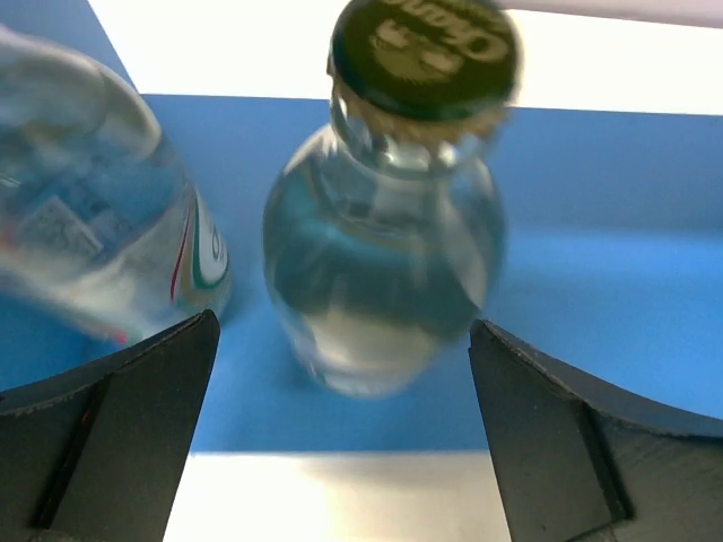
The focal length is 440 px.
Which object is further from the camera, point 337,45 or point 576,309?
point 576,309

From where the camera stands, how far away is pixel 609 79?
289 millimetres

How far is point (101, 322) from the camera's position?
0.471ft

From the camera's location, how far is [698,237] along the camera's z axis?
243 millimetres

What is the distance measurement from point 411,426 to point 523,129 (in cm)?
18.4

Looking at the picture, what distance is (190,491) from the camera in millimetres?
192

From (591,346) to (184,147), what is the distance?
0.239 meters

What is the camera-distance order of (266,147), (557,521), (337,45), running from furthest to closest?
1. (266,147)
2. (557,521)
3. (337,45)

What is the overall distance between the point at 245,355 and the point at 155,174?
107 mm

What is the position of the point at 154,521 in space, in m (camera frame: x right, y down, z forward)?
(-0.050, 0.060, 0.107)

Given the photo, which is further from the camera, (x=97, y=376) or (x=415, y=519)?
(x=415, y=519)

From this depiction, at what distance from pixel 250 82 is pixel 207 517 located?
0.779ft

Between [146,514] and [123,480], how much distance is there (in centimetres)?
1.7

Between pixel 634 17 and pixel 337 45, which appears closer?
pixel 337 45

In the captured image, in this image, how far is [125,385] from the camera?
3.67 inches

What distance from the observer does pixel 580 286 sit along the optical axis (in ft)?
0.749

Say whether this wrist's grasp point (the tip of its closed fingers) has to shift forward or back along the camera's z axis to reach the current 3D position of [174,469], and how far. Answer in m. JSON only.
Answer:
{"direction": "back", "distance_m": 0.031}

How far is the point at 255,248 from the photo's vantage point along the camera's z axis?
0.225m

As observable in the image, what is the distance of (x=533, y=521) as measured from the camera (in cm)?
9.4

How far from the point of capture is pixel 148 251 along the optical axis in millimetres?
127

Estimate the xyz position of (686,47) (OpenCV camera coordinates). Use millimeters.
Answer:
(227, -158, 305)

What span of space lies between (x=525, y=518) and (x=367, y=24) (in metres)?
0.104

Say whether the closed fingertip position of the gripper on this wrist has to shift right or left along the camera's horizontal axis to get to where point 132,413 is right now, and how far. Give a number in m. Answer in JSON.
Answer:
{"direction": "left", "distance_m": 0.044}

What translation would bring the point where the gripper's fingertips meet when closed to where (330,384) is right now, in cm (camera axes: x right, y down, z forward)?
(-0.7, 3.2, 5.0)

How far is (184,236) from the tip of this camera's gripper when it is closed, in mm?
59

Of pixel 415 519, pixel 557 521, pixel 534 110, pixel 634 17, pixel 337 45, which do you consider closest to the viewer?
pixel 337 45

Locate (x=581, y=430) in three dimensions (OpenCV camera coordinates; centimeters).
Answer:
(3.8, 2.7, 7.5)
